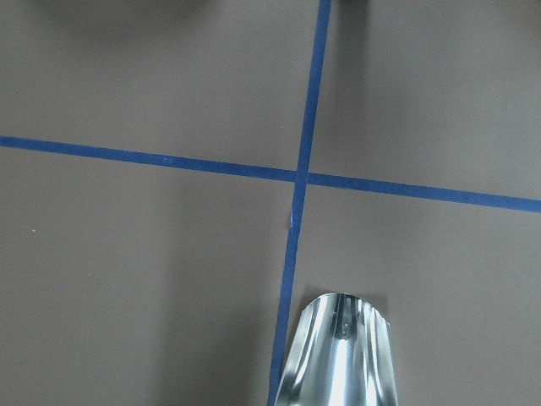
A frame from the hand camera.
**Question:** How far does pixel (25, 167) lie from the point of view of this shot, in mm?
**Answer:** about 370 mm

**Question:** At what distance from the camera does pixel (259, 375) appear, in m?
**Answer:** about 0.348 m

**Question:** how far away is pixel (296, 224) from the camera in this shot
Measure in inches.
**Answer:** about 13.6 in

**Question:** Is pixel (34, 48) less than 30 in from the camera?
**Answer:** yes

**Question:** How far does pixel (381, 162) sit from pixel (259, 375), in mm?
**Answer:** about 216 mm

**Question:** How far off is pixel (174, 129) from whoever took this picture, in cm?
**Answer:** about 35.6 cm

